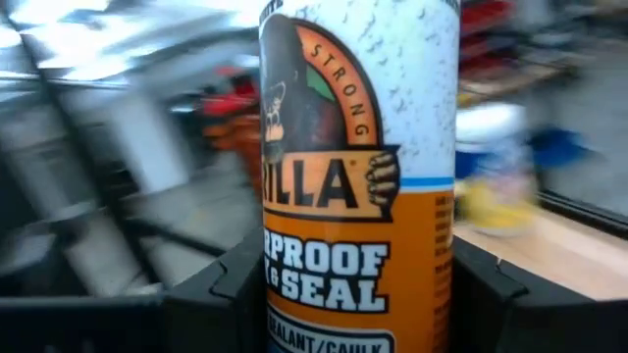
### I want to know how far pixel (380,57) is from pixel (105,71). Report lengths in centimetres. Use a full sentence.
Pixel (105,71) lies at a distance from pixel (380,57) of about 494.7cm.

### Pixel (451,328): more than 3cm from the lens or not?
yes

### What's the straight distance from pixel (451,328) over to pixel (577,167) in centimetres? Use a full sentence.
The distance separating pixel (451,328) and pixel (577,167) is roughly 285.7cm.

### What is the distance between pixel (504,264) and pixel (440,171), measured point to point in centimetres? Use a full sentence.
The direct distance between pixel (504,264) and pixel (440,171) works out to 2.7cm.

